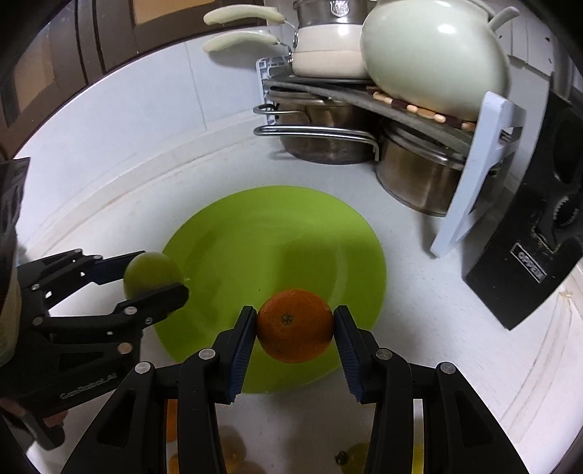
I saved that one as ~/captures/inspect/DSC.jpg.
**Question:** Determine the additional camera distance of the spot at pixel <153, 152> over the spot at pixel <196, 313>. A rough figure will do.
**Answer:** 169 mm

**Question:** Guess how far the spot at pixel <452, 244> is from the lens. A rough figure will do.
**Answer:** 182 mm

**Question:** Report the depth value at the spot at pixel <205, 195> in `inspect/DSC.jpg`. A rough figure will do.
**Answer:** 309 mm

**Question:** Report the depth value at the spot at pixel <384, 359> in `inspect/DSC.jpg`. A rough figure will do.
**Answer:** 70 mm

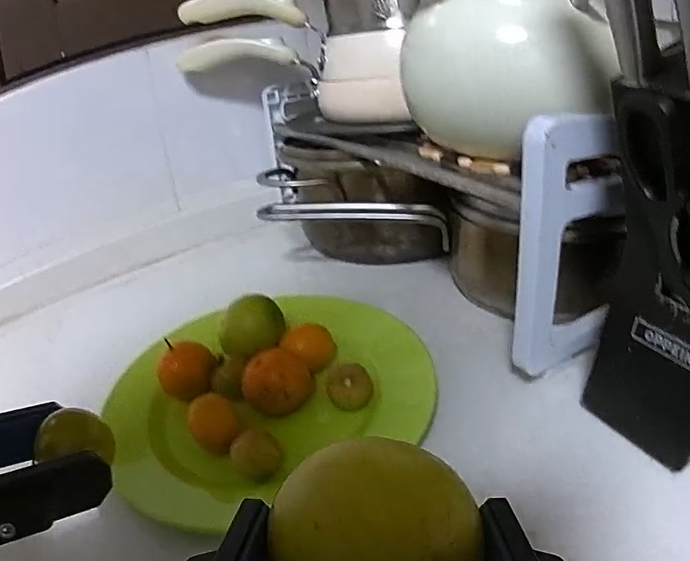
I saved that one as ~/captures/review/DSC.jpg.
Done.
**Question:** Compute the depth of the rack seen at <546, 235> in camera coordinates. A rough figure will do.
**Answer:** 258 mm

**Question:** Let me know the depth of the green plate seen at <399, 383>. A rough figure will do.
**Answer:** 307 mm

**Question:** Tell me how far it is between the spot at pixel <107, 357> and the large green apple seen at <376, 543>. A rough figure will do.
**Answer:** 381 mm

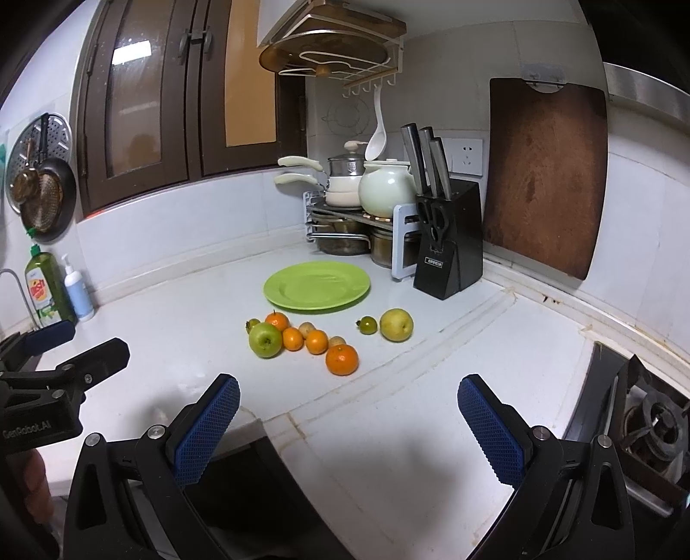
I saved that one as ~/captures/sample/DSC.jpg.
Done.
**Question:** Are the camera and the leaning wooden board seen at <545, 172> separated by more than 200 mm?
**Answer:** yes

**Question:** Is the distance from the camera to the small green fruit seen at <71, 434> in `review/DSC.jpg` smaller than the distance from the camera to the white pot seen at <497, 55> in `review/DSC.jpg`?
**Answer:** yes

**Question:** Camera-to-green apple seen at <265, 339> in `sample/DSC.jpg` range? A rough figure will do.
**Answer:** 358 mm

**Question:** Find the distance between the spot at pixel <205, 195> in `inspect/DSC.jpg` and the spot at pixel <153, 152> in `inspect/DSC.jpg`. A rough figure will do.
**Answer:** 188 mm

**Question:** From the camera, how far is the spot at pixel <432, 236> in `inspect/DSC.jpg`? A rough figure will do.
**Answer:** 224 mm

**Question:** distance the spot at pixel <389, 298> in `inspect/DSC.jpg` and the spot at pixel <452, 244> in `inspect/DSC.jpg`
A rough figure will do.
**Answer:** 85 mm

